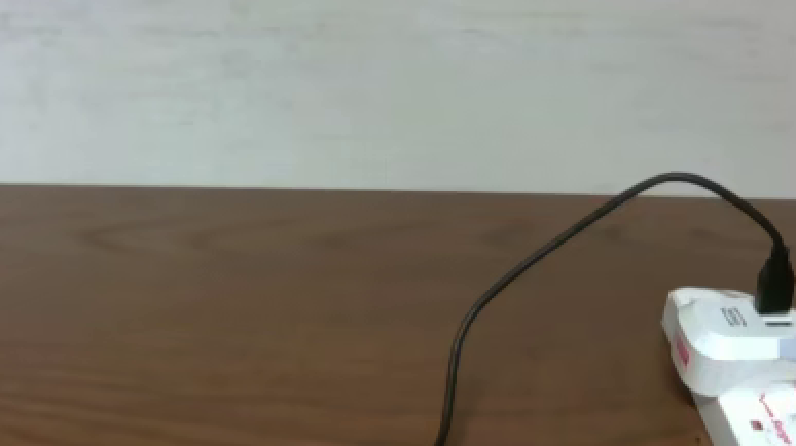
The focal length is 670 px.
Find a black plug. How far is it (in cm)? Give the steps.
Position in the image: (774, 296)
Opposite edges: (772, 312), (780, 245)
Apparent size = √((780 - 772)² + (312 - 245)²) = 67 px
True size ≈ 3.4 cm
Depth = focal length × true size / apparent size = 670 × 3.4 / 67 = 34.0 cm
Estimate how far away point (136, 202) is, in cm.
60.3
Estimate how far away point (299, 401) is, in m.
0.37
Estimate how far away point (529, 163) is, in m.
0.60
